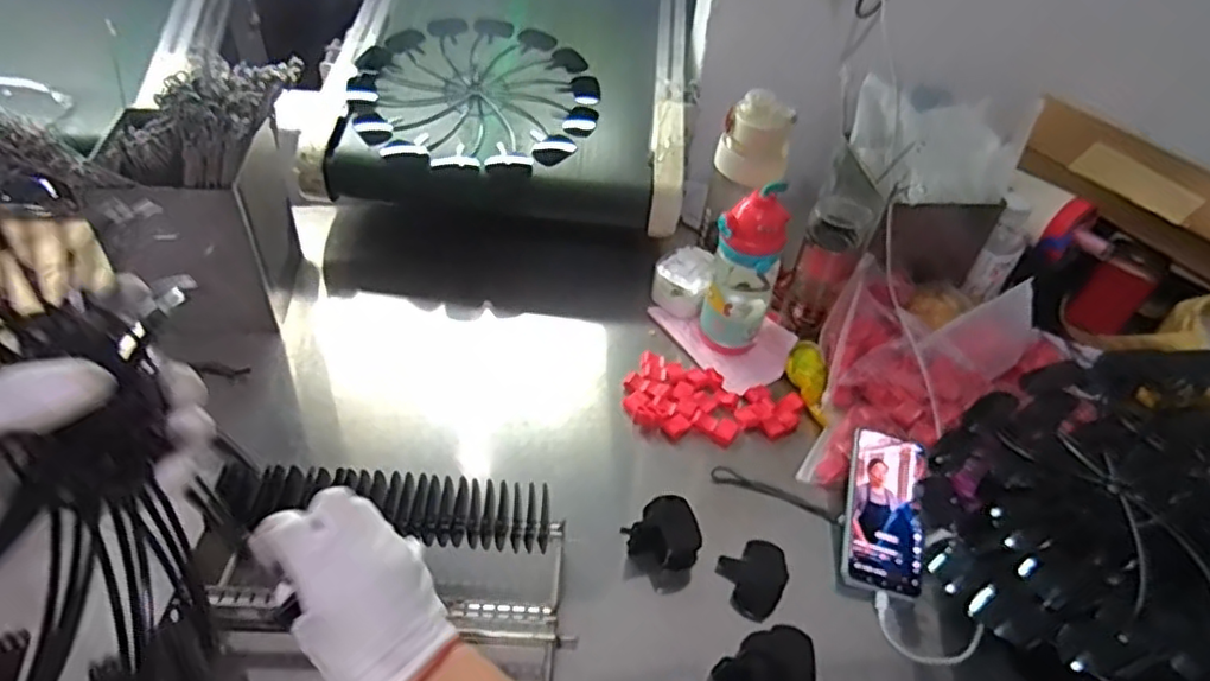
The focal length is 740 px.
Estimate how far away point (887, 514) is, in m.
0.711
